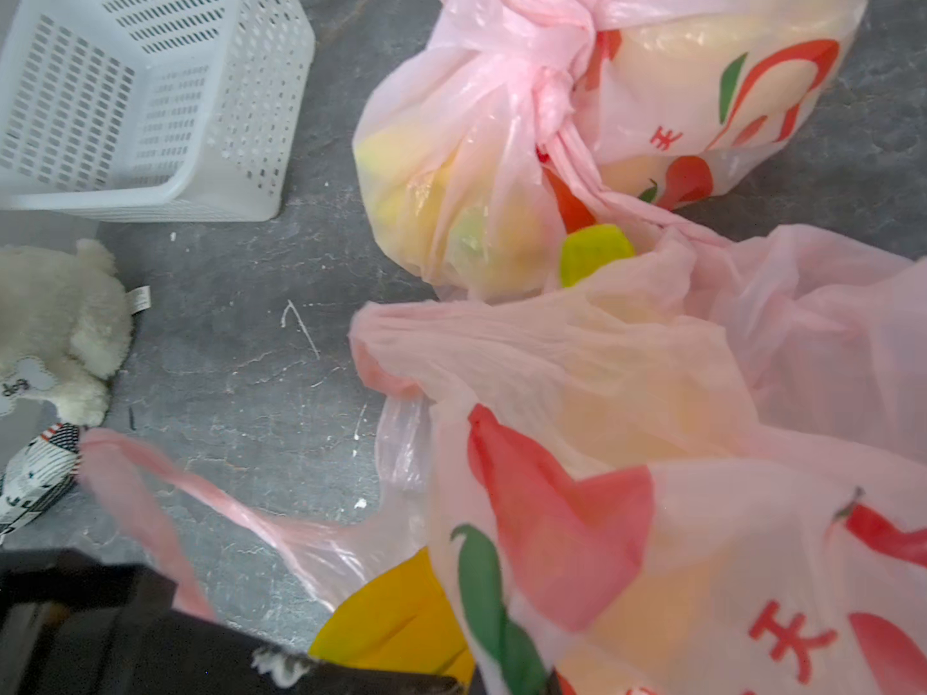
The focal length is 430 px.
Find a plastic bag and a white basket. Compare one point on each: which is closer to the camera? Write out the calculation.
Plastic bag: at (546, 94), depth ≈ 18.9 cm
White basket: at (142, 105), depth ≈ 52.0 cm
Comparison: 18.9 < 52.0
Answer: plastic bag
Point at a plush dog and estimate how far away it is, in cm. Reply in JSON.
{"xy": [26, 304], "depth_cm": 39.9}
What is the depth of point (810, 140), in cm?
27.6
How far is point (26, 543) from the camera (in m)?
0.481
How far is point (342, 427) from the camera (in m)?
0.365
